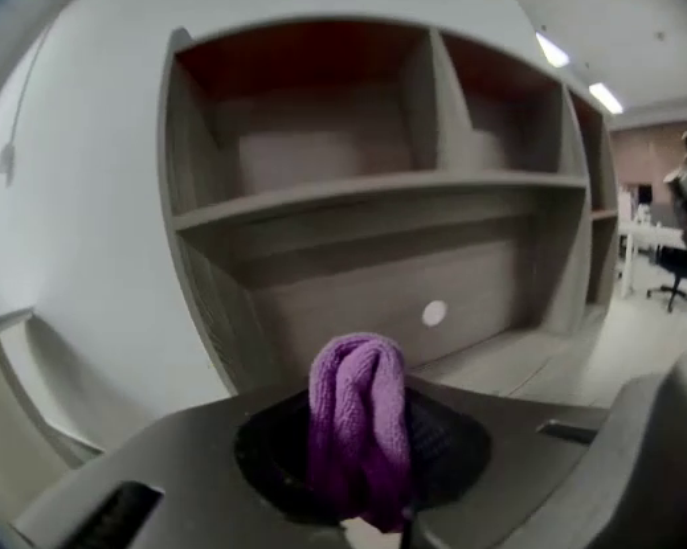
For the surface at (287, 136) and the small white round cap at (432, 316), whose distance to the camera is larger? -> small white round cap at (432, 316)
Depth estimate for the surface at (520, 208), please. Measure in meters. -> 0.323
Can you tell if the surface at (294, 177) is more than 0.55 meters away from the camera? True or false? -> false
